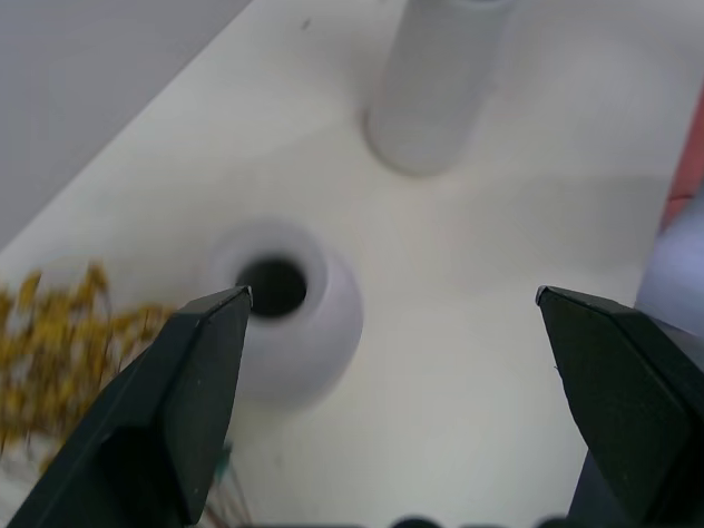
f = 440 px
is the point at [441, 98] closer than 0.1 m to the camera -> Nope.
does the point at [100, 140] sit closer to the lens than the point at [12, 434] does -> Nope.
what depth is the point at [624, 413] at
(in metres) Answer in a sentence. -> I'd say 0.073 m.
